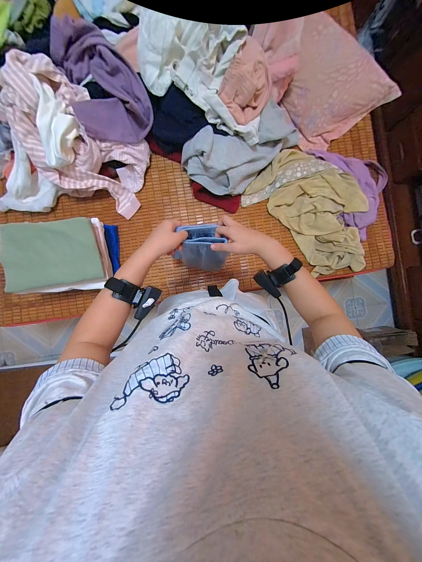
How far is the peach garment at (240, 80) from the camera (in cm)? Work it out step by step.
Opposite edges: (249, 36), (240, 125)
Physical span ≈ 31.3 cm
Apparent span = √((249 − 240)² + (125 − 36)²) = 89 px
Focal length ≈ 190 px
Distance = focal length × physical span / apparent span = 190 × 31.3 / 89 = 66.8 cm
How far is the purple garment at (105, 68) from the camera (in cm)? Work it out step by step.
Opposite edges: (70, 17), (124, 143)
Physical span ≈ 47.5 cm
Apparent span = √((124 − 70)² + (143 − 17)²) = 137 px
Distance = focal length × physical span / apparent span = 190 × 47.5 / 137 = 65.9 cm
